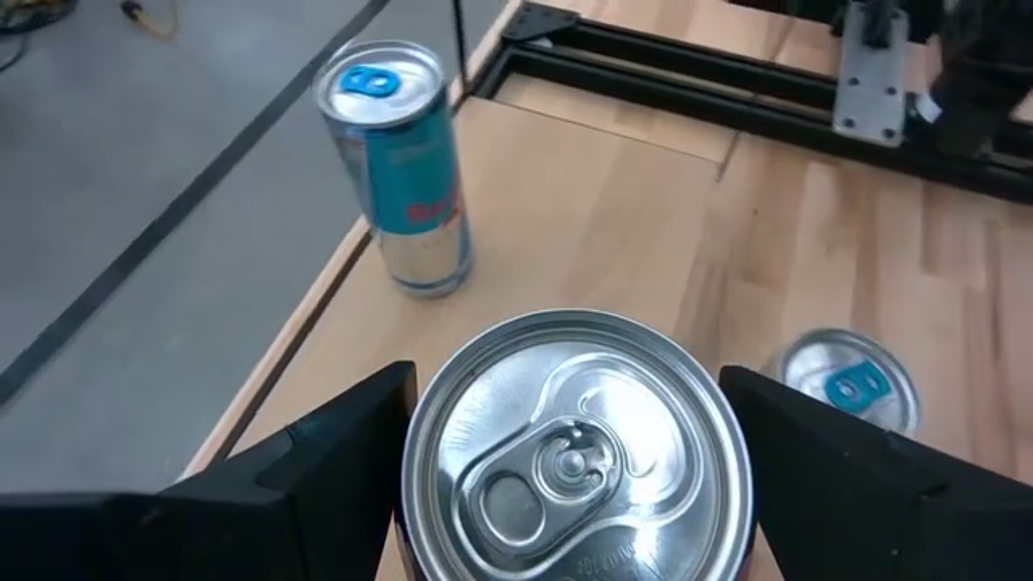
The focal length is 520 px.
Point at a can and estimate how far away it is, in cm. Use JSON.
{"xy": [378, 87], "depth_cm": 20.9}
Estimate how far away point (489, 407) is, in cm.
8.8
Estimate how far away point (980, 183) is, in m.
0.403
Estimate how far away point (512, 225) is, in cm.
34.1
